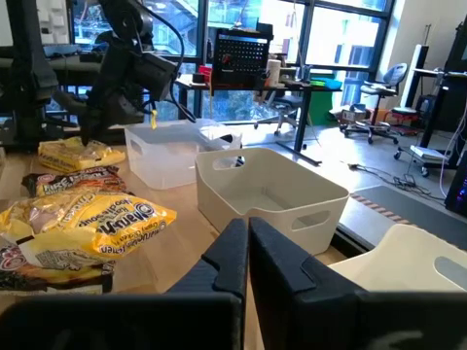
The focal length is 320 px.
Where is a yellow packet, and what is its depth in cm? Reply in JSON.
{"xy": [76, 228], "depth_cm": 27.2}
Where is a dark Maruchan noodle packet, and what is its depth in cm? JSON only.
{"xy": [7, 275], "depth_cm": 27.1}
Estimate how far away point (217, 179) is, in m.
0.50
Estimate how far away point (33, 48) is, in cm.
58.1
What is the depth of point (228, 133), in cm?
70.9
